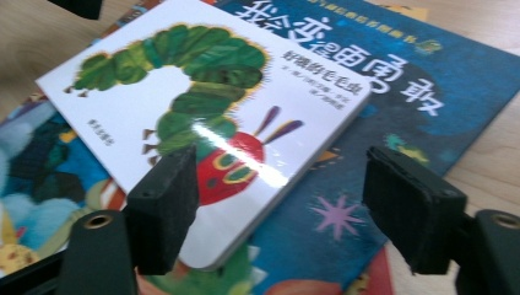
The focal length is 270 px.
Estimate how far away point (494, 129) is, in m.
0.161
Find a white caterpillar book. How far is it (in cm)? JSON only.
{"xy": [191, 78], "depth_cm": 16.1}
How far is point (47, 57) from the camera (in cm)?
28.1
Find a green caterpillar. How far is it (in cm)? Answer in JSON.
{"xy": [218, 59], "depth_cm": 16.7}
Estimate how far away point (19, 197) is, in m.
0.149
